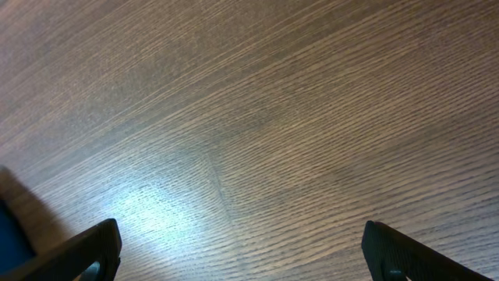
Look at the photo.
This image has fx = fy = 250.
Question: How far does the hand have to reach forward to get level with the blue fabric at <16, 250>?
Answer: 4.2 inches

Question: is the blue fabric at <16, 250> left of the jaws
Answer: yep

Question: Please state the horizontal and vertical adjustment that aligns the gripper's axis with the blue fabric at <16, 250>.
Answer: left: 9.0 inches and down: 5.2 inches

